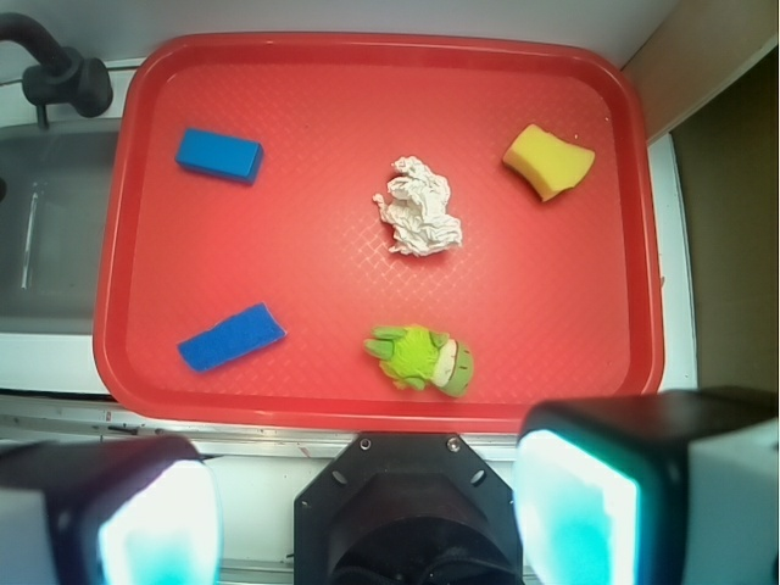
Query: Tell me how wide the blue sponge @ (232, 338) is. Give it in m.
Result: About 0.028 metres.
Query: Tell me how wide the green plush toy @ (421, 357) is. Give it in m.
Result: About 0.041 metres.
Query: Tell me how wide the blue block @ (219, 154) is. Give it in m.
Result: About 0.032 metres.
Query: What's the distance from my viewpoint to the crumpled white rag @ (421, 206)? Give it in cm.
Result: I'd say 27.7 centimetres.
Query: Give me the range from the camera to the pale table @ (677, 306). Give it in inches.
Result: Somewhere near 11.7 inches.
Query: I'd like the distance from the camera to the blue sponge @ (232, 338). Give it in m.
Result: 0.274 metres.
